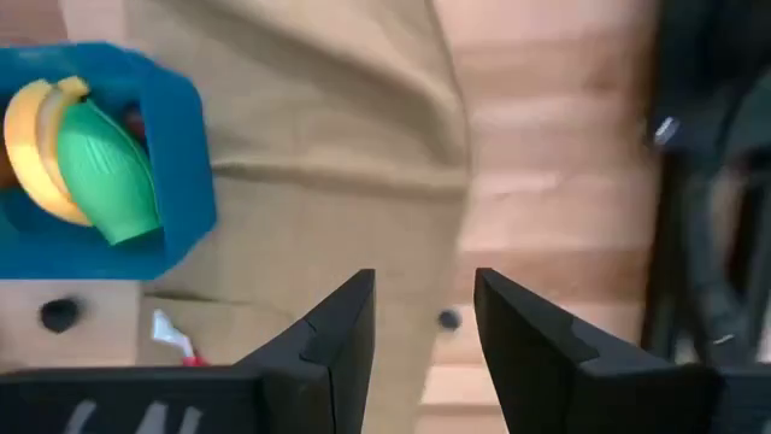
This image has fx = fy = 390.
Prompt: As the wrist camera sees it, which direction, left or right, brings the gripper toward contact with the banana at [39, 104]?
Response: left

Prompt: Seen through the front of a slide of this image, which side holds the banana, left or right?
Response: left

